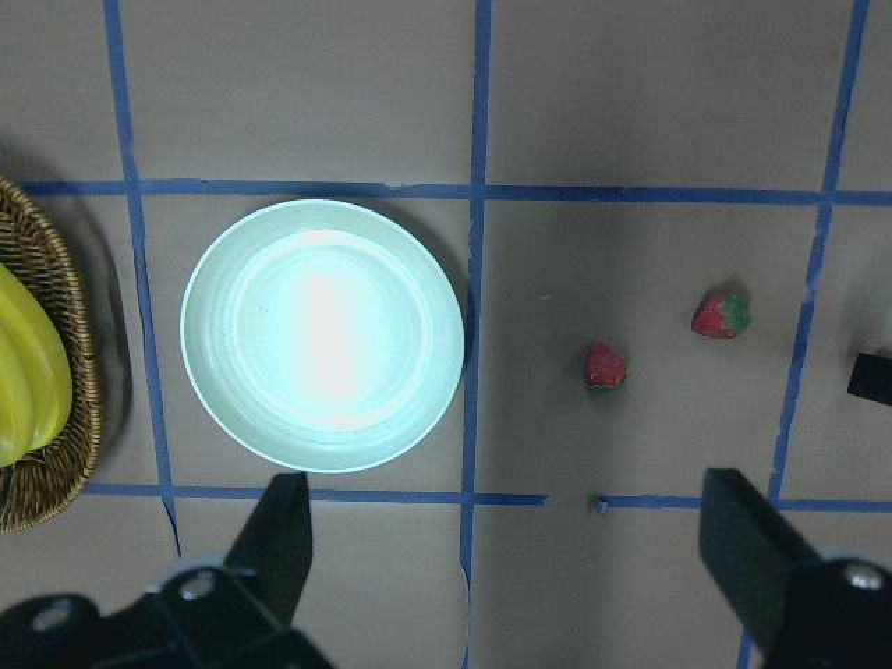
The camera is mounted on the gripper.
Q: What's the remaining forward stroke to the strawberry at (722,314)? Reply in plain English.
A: The strawberry at (722,314) is 28.7 cm ahead.
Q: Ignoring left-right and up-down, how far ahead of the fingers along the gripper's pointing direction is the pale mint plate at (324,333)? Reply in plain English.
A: Approx. 30.8 cm.
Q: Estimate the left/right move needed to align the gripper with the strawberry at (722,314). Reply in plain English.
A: 16.1 cm to the right or so.
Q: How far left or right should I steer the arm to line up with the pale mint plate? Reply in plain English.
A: Just about 11.4 cm to the left.
